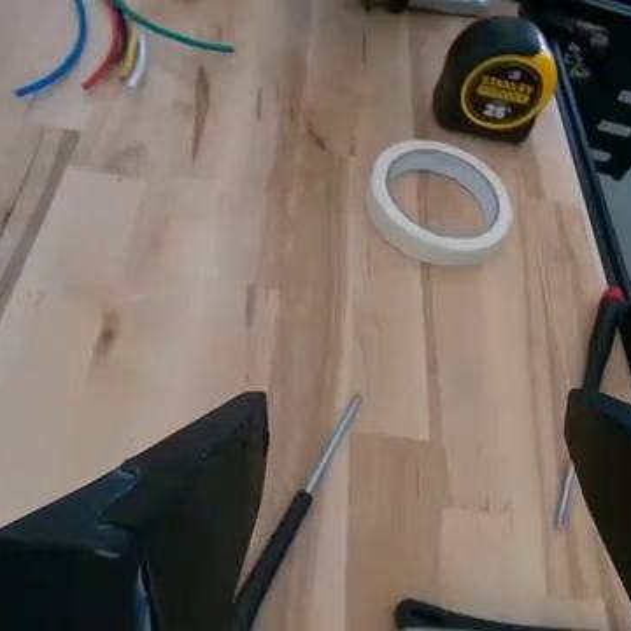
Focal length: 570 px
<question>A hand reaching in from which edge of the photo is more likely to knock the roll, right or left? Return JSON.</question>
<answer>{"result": "right"}</answer>
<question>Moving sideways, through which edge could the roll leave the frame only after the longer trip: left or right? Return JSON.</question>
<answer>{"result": "left"}</answer>
